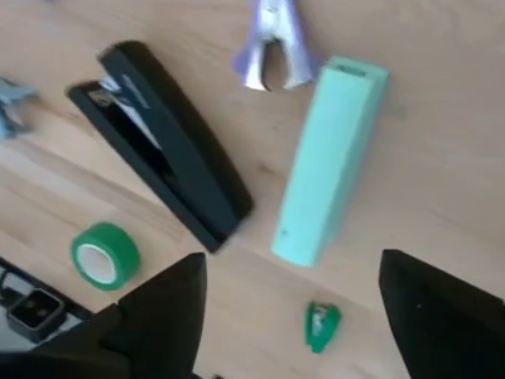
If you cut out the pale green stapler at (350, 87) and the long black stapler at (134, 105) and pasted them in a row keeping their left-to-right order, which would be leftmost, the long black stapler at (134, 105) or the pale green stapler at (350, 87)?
The long black stapler

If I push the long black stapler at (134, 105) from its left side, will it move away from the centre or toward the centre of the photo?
Toward the centre

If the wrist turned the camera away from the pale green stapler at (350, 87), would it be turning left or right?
Left

